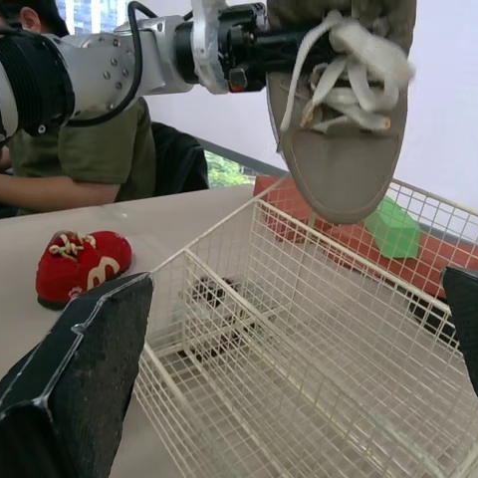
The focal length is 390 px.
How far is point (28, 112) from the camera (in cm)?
25.3
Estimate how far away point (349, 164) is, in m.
0.239
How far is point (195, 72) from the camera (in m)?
0.293
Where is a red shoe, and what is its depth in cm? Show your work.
Location: (77, 263)
Opposite edges: (36, 284), (120, 236)
Apparent size = √((120 − 36)² + (284 − 236)²) = 97 px
Real size ≈ 10.6 cm
Distance from the camera = focal length × real size / apparent size = 390 × 10.6 / 97 = 42.6 cm
